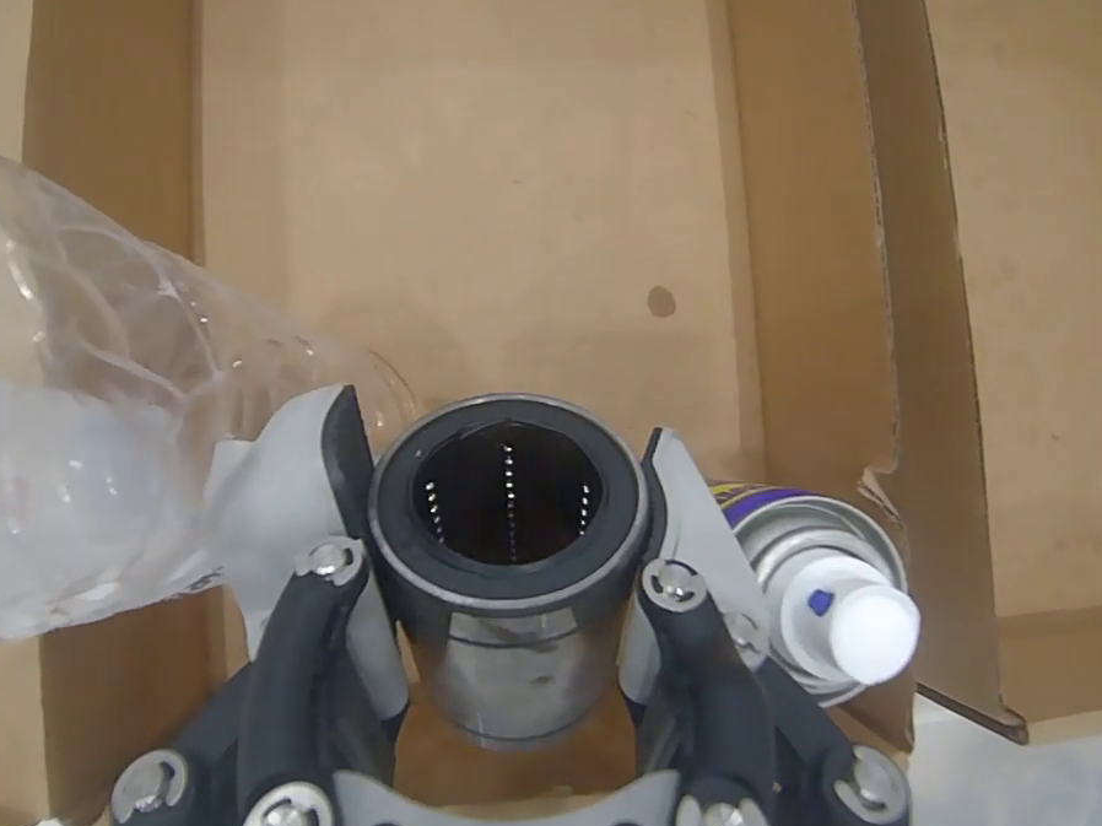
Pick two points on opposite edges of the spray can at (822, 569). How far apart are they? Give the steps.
Real size ~ 4.3 cm
Opposite edges: (794, 489), (866, 688)
Size in pixels = sqrt((866 - 794)**2 + (688 - 489)**2) = 212 px
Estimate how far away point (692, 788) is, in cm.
6.2
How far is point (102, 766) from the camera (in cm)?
15.3
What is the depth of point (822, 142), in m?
0.170
